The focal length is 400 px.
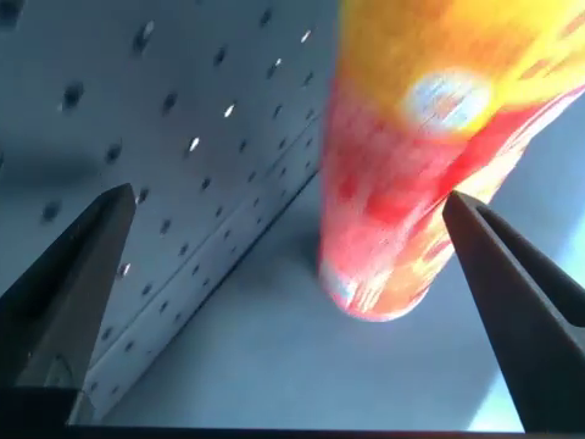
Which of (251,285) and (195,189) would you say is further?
(251,285)

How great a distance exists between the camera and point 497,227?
0.108 metres

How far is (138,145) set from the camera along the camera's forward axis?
130 mm

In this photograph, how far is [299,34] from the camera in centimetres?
17.4

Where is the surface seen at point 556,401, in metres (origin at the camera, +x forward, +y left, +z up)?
(0.081, -0.050, -0.035)

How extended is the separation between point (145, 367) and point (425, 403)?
0.499 ft

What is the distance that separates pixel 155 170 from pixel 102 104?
3.6cm

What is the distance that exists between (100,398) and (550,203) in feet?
0.976

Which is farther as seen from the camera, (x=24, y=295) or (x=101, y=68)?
(x=101, y=68)

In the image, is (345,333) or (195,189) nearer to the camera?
(195,189)

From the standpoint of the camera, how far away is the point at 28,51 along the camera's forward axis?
8.7cm

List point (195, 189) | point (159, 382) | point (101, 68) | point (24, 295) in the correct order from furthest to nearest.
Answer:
point (159, 382) → point (195, 189) → point (101, 68) → point (24, 295)

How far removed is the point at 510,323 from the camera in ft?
0.313

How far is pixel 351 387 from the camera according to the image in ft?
0.710

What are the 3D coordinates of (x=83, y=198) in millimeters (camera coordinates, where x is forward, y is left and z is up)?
(121, 65, 7)

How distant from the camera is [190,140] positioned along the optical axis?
0.500ft

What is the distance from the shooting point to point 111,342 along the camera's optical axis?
6.94 inches

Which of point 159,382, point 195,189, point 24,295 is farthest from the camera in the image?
point 159,382

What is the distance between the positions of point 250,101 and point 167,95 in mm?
47

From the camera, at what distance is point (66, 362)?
78mm

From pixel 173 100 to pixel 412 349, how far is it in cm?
18.1

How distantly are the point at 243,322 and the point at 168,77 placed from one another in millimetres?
149

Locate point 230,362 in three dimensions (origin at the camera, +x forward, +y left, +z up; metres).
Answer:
(0.221, 0.034, -0.080)
